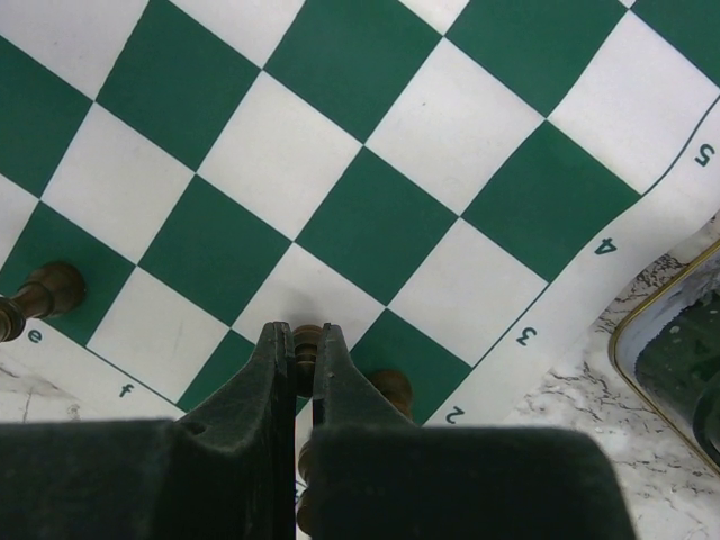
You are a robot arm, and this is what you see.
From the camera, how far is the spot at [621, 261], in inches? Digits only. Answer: 6
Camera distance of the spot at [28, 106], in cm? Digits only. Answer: 14
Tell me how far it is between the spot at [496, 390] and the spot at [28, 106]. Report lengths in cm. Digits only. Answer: 18
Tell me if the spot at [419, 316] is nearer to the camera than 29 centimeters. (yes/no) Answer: yes
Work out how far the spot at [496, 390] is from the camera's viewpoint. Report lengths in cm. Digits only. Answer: 17
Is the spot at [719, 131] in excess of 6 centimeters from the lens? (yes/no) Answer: yes
